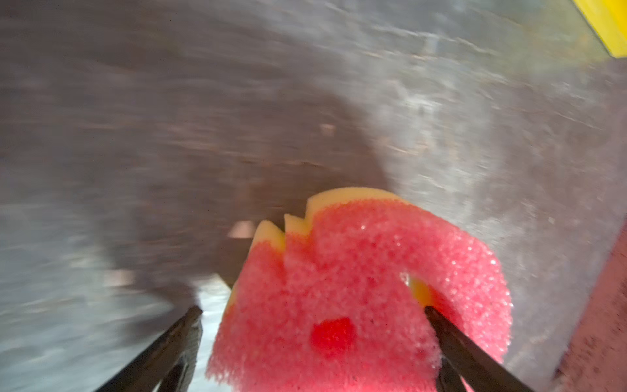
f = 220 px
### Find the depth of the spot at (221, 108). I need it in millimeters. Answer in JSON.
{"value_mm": 86}

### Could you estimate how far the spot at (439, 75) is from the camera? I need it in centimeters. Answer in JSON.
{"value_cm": 13}

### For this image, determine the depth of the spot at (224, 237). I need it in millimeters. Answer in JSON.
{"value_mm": 98}

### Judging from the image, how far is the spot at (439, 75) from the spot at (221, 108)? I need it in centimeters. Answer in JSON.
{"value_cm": 12}

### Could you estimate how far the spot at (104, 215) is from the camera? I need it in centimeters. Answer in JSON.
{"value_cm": 8}

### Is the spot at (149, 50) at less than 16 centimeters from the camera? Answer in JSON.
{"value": true}

